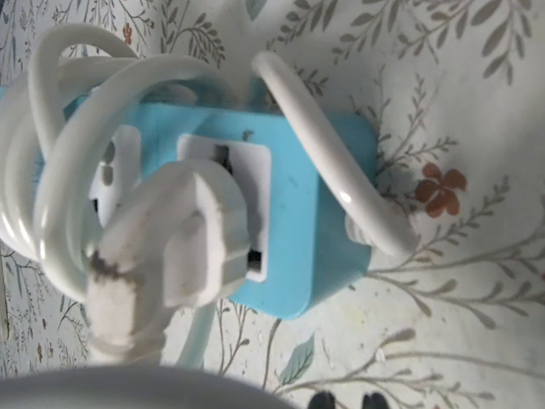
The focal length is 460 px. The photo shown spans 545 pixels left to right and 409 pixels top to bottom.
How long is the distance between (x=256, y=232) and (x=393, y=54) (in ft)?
0.191

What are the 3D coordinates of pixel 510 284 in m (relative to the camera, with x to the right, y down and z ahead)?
(0.056, 0.017, 0.100)

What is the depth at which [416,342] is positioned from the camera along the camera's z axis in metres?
0.124

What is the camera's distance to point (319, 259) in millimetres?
114

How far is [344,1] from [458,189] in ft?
0.208

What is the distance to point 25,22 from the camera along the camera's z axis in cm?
43.8

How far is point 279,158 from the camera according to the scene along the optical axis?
113mm

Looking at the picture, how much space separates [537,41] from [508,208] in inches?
1.39

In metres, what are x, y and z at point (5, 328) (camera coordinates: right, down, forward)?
(-0.306, 0.131, 0.621)

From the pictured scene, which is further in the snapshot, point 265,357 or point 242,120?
point 265,357

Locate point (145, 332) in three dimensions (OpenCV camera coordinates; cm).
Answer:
(-2.6, 2.6, 11.0)

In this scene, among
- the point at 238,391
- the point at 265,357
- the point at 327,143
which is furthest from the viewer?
the point at 265,357

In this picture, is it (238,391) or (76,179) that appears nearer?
(238,391)

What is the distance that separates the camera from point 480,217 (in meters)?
0.104

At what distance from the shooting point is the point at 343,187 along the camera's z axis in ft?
0.309

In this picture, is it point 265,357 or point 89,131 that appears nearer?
point 89,131

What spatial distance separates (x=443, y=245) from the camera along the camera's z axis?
0.114 m

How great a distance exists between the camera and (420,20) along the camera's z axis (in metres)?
0.111

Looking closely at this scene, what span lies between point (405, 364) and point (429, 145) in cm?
5.8

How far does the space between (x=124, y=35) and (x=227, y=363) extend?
0.173m

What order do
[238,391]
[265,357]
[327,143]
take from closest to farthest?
[238,391]
[327,143]
[265,357]

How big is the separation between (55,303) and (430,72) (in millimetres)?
409

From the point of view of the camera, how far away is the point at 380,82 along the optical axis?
124 millimetres
